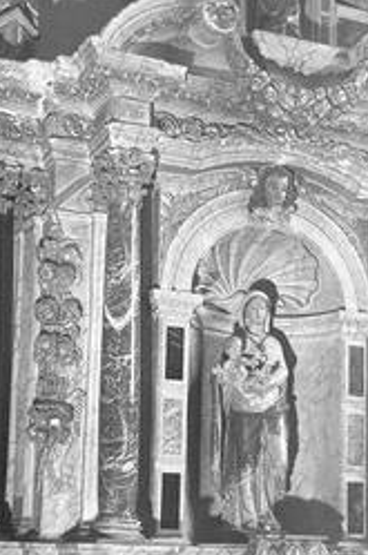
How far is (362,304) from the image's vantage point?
20.0 feet

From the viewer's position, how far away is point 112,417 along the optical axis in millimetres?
5383

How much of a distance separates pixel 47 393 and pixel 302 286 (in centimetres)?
170

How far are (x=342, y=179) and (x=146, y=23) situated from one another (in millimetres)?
1360

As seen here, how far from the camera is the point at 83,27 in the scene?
663 centimetres

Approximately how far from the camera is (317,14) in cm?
641

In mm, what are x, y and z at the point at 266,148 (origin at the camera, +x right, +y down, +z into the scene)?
(440, -681, 6042)

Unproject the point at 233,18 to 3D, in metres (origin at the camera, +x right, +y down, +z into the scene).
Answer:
(0.25, -1.31, 5.87)

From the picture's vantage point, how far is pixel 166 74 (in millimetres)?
5690

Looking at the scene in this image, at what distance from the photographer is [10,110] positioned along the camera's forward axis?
5707mm

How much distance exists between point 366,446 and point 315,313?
2.66 feet

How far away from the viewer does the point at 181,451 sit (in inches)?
221

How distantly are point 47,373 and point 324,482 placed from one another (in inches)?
65.8

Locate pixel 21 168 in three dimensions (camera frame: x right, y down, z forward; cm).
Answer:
(-81, -54, 575)

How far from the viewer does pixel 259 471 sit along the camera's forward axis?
577 centimetres

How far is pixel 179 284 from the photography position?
18.9 ft

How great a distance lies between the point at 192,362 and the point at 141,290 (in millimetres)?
542

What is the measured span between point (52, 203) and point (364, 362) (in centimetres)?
189
